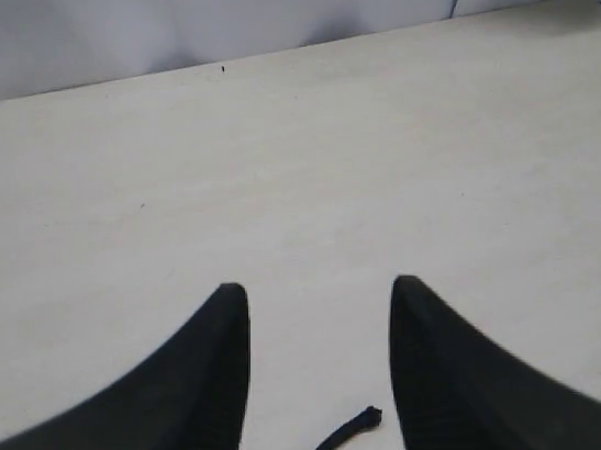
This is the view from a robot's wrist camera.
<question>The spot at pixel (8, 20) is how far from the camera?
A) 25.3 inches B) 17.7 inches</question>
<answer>B) 17.7 inches</answer>
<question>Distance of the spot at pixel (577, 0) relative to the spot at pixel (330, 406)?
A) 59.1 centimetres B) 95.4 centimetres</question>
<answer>A) 59.1 centimetres</answer>
